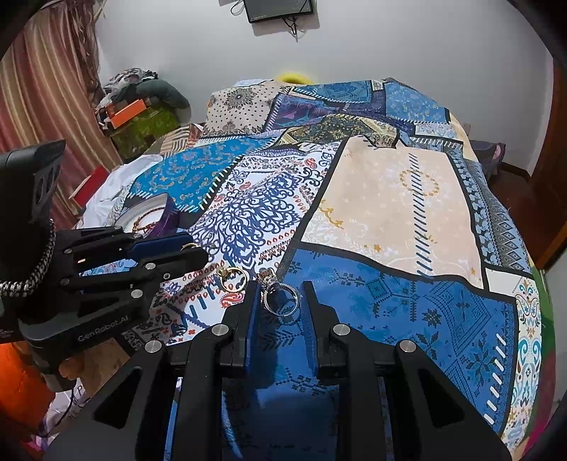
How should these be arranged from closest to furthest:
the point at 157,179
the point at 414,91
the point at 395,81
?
the point at 157,179 < the point at 414,91 < the point at 395,81

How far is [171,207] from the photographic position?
0.901 ft

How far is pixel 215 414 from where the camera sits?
0.144 feet

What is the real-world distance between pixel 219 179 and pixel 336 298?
25.2 centimetres

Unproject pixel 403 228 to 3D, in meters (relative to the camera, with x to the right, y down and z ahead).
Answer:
(0.115, -0.006, 0.174)

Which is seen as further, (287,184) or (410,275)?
(287,184)

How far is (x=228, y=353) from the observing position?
68mm

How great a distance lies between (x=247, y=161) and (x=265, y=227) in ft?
0.588

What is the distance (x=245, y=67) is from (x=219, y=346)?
1.625 meters

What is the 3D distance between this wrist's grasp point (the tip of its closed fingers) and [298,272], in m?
0.027

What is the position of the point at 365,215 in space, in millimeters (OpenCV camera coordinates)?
(79, -17, 184)

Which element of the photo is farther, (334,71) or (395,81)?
(334,71)

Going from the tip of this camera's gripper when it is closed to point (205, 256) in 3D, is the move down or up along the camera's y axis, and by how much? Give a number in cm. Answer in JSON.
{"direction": "up", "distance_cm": 2.0}

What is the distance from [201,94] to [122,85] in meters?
0.676

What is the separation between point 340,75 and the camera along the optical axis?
1076 mm

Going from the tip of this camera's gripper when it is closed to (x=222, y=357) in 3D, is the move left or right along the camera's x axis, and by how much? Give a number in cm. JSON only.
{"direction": "left", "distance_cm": 2.0}

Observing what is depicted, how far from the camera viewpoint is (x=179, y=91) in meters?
1.382

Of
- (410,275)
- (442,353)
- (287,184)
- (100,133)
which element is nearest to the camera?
(442,353)

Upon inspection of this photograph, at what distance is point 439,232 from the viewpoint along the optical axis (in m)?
0.164

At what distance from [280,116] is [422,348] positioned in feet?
2.078

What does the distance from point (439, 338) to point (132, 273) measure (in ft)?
0.606

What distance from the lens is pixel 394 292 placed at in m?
0.127

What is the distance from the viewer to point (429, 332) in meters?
0.093

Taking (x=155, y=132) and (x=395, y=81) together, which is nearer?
(x=395, y=81)

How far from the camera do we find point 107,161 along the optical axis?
1.370 meters

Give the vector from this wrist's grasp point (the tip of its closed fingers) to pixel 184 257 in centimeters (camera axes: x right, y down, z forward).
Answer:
(-6.7, -2.0, 1.8)

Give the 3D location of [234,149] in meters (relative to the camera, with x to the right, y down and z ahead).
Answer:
(-0.084, -0.171, 0.415)
